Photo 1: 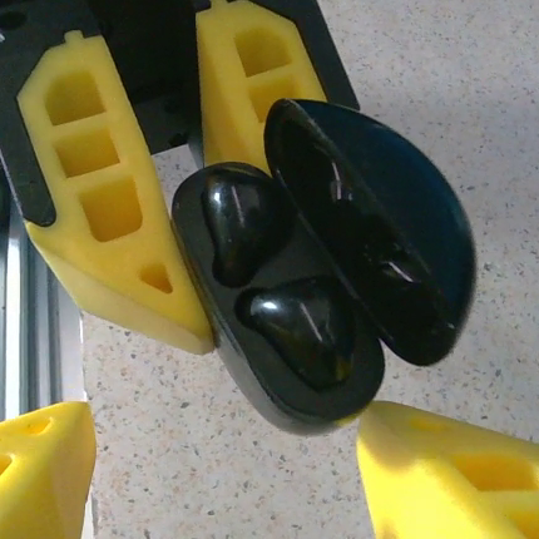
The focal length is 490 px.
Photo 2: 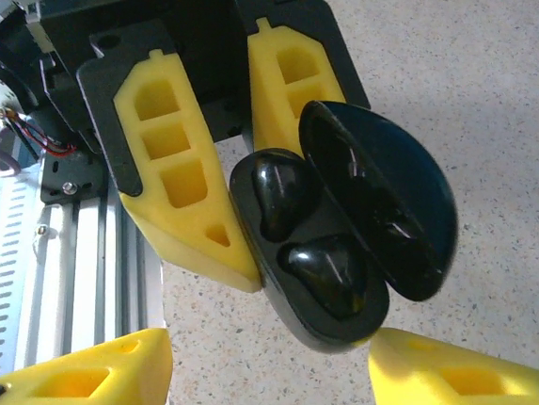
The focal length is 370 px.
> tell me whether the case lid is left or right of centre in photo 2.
right
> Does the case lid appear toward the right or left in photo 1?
right
